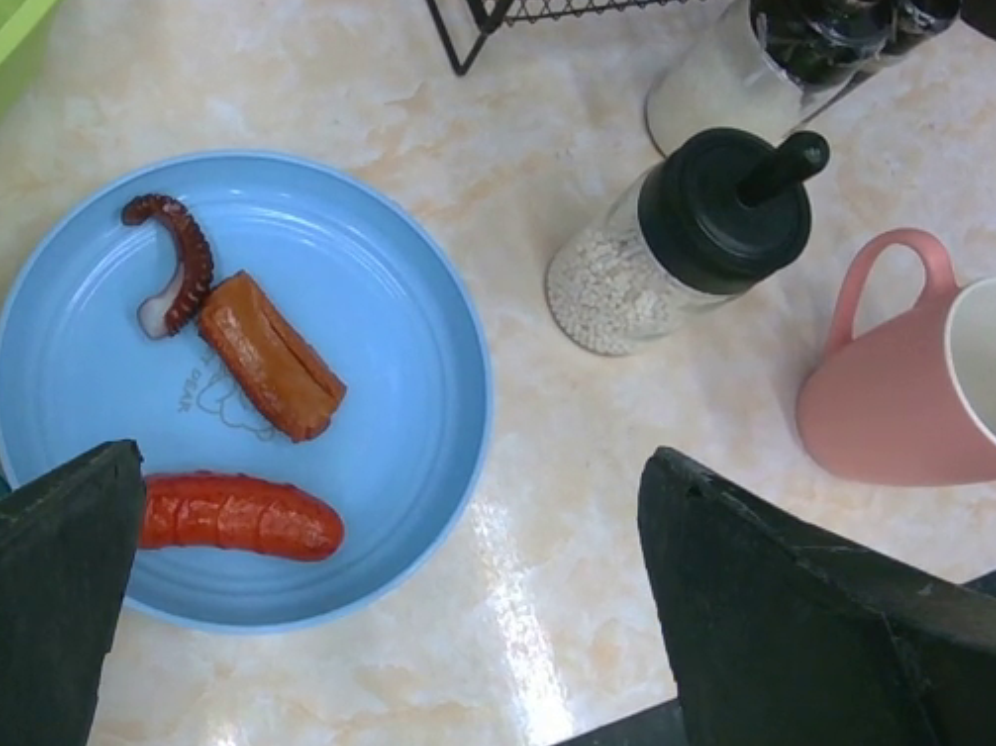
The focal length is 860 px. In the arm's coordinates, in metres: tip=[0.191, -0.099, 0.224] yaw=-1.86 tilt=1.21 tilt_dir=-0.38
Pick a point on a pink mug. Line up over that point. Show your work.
Pink mug: at (953, 398)
Where the gripper would land: (261, 568)
Offset right in the image ≈ 0.258 m
Offset up in the image ≈ 0.062 m
Image right, in the arm's axes = (cos(yaw), sin(yaw)) = (cos(-1.86), sin(-1.86)) = (-0.285, -0.958)
Image up, in the arm's axes = (-sin(yaw), cos(yaw)) = (0.958, -0.285)
Move = offset right * image right + offset up * image up = 0.258 * (-0.285, -0.958) + 0.062 * (0.958, -0.285) = (-0.014, -0.265) m
New position = tip + move = (0.191, -0.099) + (-0.014, -0.265) = (0.177, -0.364) m
Distance to move = sqrt((-0.014)^2 + (-0.265)^2) = 0.265 m
Lined up already (within 0.02 m)? 0.265 >= 0.02, so no
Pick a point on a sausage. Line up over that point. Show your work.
Sausage: at (230, 511)
Where the gripper would land: (261, 568)
Offset right in the image ≈ -0.014 m
Offset up in the image ≈ 0.019 m
Image right, in the arm's axes = (cos(yaw), sin(yaw)) = (cos(-1.86), sin(-1.86)) = (-0.285, -0.958)
Image up, in the arm's axes = (-sin(yaw), cos(yaw)) = (0.958, -0.285)
Move = offset right * image right + offset up * image up = -0.014 * (-0.285, -0.958) + 0.019 * (0.958, -0.285) = (0.022, 0.008) m
New position = tip + move = (0.191, -0.099) + (0.022, 0.008) = (0.213, -0.091) m
Distance to move = sqrt(0.022^2 + 0.008^2) = 0.023 m
Lined up already (within 0.02 m)? 0.023 >= 0.02, so no
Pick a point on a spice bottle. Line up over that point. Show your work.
Spice bottle: at (703, 228)
Where the gripper would land: (261, 568)
Offset right in the image ≈ 0.146 m
Offset up in the image ≈ 0.116 m
Image right, in the arm's axes = (cos(yaw), sin(yaw)) = (cos(-1.86), sin(-1.86)) = (-0.285, -0.958)
Image up, in the arm's axes = (-sin(yaw), cos(yaw)) = (0.958, -0.285)
Move = offset right * image right + offset up * image up = 0.146 * (-0.285, -0.958) + 0.116 * (0.958, -0.285) = (0.070, -0.173) m
New position = tip + move = (0.191, -0.099) + (0.070, -0.173) = (0.261, -0.272) m
Distance to move = sqrt(0.070^2 + (-0.173)^2) = 0.187 m
Lined up already (within 0.02 m)? 0.187 >= 0.02, so no
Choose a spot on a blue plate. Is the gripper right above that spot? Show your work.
Blue plate: at (92, 386)
Where the gripper would land: (261, 568)
Offset right in the image ≈ -0.072 m
Offset up in the image ≈ 0.069 m
Image right, in the arm's axes = (cos(yaw), sin(yaw)) = (cos(-1.86), sin(-1.86)) = (-0.285, -0.958)
Image up, in the arm's axes = (-sin(yaw), cos(yaw)) = (0.958, -0.285)
Move = offset right * image right + offset up * image up = -0.072 * (-0.285, -0.958) + 0.069 * (0.958, -0.285) = (0.087, 0.049) m
New position = tip + move = (0.191, -0.099) + (0.087, 0.049) = (0.278, -0.050) m
Distance to move = sqrt(0.087^2 + 0.049^2) = 0.100 m
Lined up (within 0.02 m)? 0.100 >= 0.02, so no
